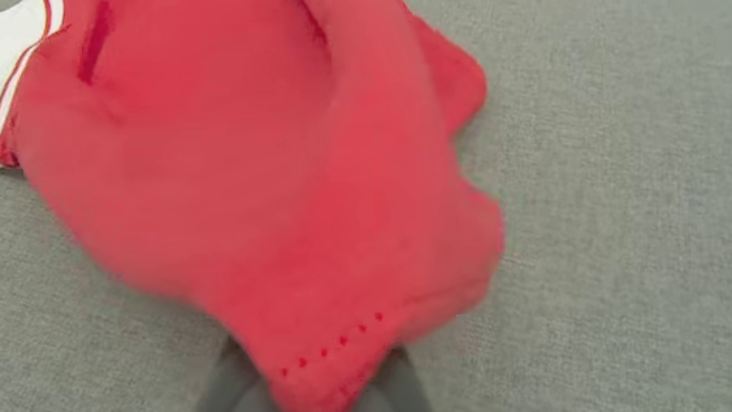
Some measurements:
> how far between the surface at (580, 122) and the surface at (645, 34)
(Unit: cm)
9.0
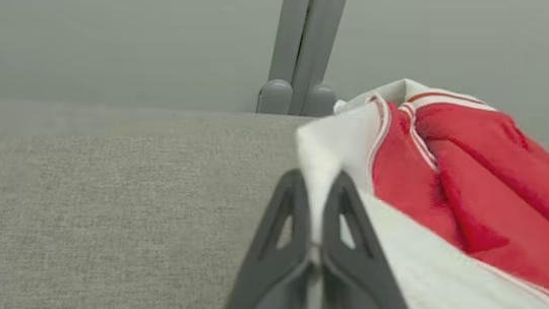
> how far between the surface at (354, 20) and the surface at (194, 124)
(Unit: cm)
36.3
